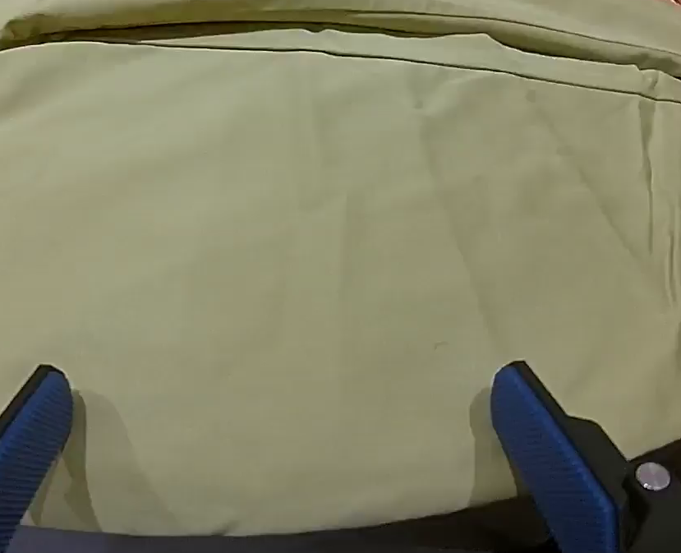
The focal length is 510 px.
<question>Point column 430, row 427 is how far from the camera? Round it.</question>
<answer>0.11 meters</answer>
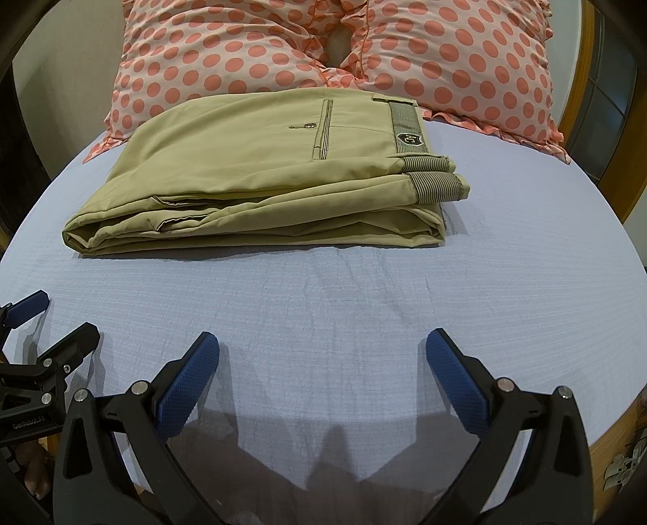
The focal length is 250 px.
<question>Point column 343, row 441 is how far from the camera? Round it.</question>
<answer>0.09 meters</answer>
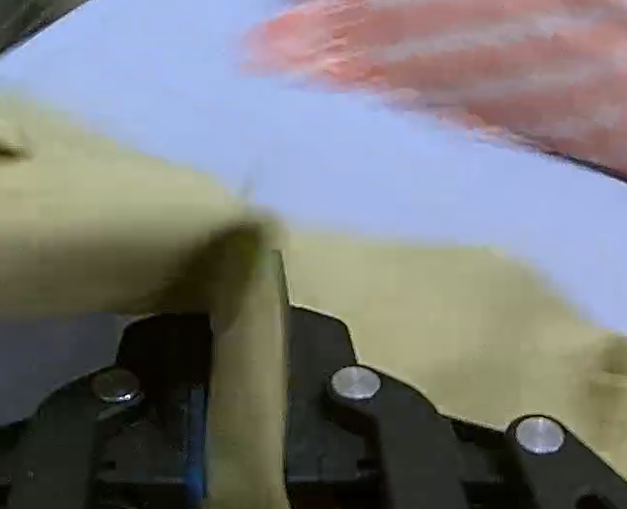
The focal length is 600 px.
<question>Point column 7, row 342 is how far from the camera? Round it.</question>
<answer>0.21 meters</answer>
